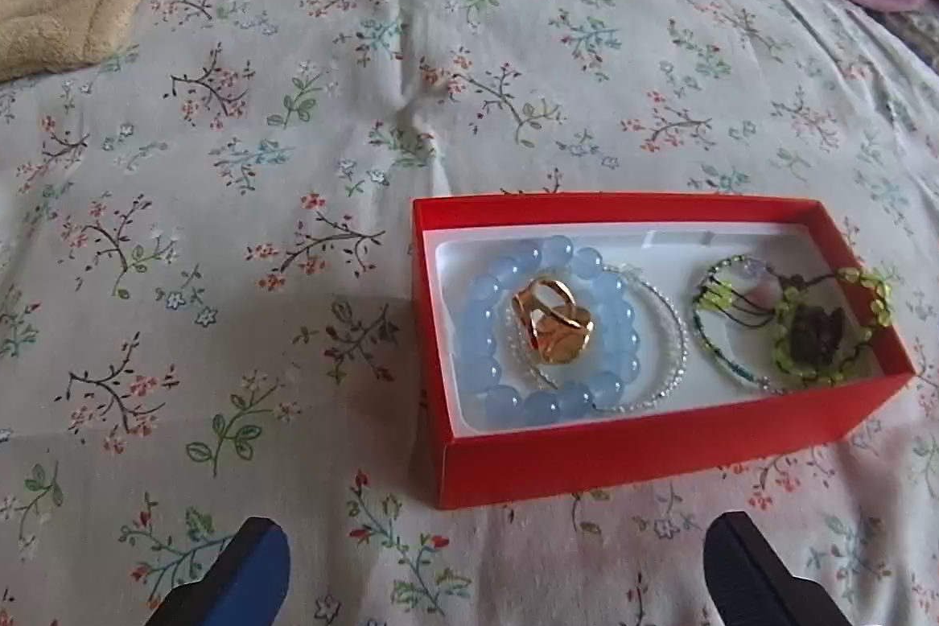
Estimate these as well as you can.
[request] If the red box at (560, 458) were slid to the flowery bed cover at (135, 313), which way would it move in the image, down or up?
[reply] up
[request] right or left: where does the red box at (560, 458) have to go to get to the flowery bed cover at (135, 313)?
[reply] left
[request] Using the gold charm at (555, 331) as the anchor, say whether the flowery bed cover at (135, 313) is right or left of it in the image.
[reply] left
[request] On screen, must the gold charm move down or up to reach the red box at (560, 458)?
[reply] down
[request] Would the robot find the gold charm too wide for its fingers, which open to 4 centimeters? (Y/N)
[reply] N.
